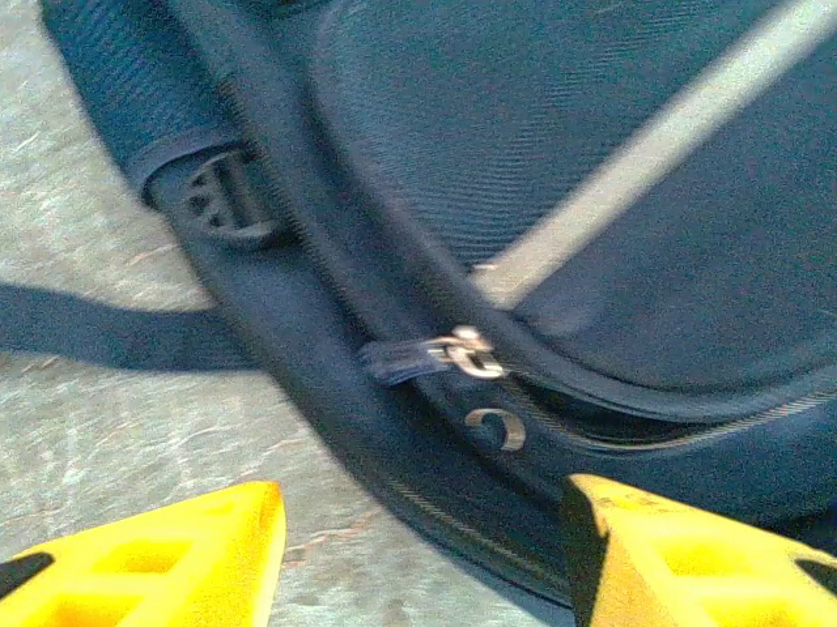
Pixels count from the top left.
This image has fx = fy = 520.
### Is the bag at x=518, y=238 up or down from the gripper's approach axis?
Shift up.

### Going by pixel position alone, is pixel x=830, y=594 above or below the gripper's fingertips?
Pixel x=830, y=594 appears below the gripper's fingertips in the shot.

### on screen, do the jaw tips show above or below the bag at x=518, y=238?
In the camera image, the jaw tips are below the bag at x=518, y=238.

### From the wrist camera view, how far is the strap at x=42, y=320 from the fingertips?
Distance is 170 millimeters.

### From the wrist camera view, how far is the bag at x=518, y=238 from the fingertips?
Distance is 64 millimeters.

